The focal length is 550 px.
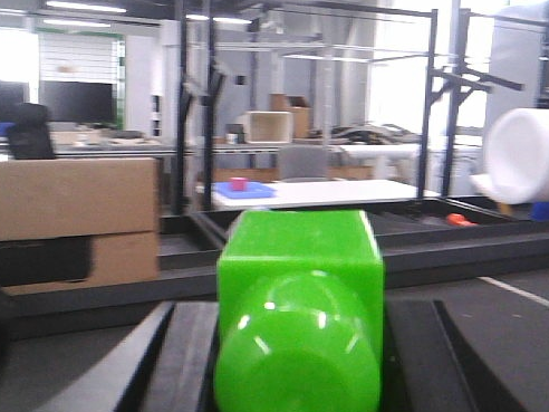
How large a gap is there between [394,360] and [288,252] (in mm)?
28

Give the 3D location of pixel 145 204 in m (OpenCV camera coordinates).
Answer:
(-0.247, -0.003, 1.066)

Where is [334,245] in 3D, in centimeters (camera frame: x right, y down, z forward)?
(1.3, 0.8, 11.6)

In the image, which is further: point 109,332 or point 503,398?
point 109,332

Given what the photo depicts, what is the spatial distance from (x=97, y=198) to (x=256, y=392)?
3.204 feet

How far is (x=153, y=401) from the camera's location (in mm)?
94

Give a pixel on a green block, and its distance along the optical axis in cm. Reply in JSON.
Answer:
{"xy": [299, 261], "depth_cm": 10.8}

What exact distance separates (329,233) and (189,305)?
3.4 centimetres

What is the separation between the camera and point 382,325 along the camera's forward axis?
107mm

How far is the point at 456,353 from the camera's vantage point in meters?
0.10

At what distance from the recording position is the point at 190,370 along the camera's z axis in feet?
0.33

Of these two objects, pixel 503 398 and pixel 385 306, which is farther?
pixel 385 306

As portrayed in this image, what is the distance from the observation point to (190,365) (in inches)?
3.98

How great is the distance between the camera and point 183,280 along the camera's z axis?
106.8 cm

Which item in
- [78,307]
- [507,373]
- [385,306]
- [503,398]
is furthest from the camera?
[78,307]

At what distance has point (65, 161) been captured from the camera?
0.97 m

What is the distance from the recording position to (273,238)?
0.12 m

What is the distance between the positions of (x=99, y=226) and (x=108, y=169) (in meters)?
0.11
